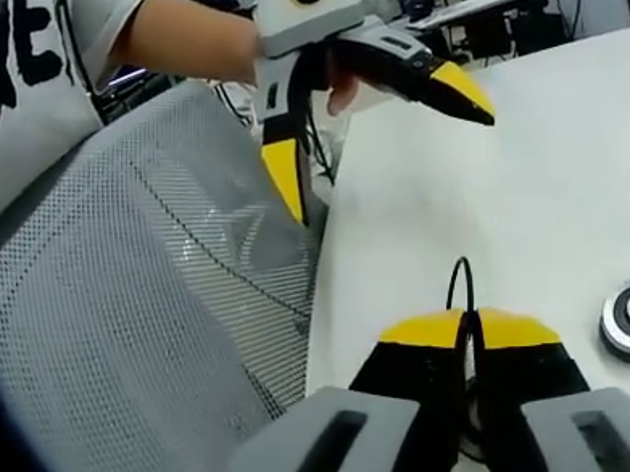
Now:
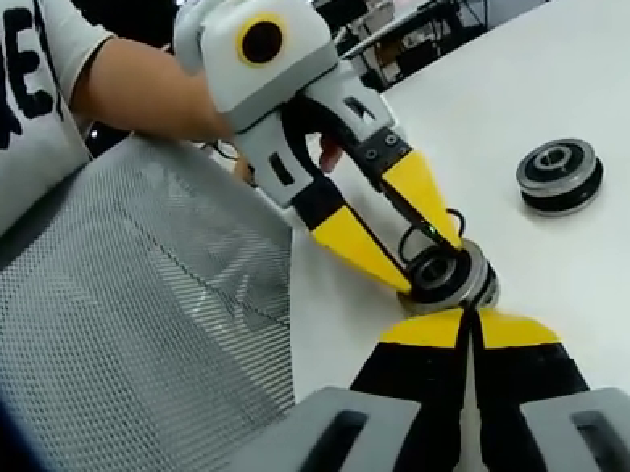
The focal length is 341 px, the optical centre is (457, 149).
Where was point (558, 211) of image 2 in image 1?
out of view
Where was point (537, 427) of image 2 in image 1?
on the gripper
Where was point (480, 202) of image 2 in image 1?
[549, 307]
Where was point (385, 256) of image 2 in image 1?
hidden
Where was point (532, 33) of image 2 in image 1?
[626, 62]
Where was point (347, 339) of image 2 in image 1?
hidden
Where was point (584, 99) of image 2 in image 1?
out of view
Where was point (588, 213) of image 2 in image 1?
out of view
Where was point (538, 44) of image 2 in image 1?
out of view
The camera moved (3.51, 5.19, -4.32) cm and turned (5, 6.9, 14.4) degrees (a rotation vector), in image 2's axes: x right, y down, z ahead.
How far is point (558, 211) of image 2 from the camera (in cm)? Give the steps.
In image 1: out of view, so can't triangulate
Estimated depth ≈ 15.7 cm
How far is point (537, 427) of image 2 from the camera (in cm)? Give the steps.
In image 1: it moves with the camera, so can't triangulate
Estimated depth ≈ 4.5 cm
